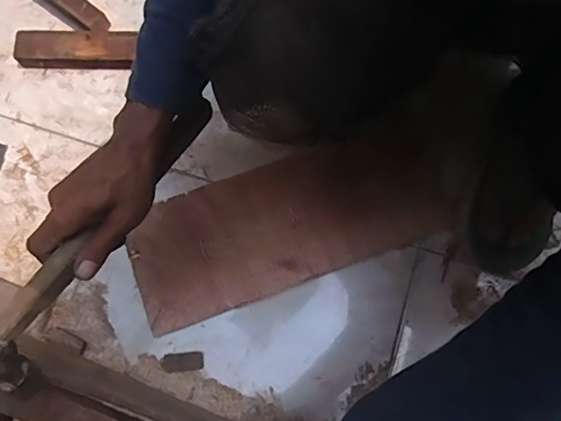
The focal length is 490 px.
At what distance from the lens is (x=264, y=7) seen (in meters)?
0.31

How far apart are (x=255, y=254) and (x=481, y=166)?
31.7cm

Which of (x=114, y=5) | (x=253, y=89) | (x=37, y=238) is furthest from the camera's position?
(x=114, y=5)

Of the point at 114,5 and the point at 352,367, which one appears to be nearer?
the point at 352,367

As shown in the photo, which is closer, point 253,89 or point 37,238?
point 253,89

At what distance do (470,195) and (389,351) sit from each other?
0.23 m

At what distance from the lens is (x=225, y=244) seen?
61.4 cm

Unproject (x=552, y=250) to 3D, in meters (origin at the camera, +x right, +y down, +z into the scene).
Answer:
(0.362, 0.053, 0.648)

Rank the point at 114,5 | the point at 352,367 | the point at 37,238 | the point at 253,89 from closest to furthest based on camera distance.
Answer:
the point at 253,89, the point at 37,238, the point at 352,367, the point at 114,5

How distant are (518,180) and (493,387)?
1.244 feet

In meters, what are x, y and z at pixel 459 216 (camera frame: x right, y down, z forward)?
(0.234, 0.008, 0.637)

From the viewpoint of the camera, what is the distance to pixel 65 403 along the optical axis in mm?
440

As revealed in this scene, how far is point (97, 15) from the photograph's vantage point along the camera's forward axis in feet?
2.15

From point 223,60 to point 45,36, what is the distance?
1.484 feet

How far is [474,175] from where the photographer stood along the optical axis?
639 mm

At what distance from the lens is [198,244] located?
2.008ft

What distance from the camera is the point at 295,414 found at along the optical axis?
57.9 centimetres

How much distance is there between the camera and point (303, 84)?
1.052 feet

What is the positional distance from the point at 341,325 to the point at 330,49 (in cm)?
38.9

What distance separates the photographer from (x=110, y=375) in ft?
1.78

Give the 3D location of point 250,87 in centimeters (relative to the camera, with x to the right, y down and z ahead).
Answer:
(-1.9, -8.0, 31.4)

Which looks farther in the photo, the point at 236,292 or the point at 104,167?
the point at 236,292

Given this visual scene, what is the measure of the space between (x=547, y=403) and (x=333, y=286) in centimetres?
34.0
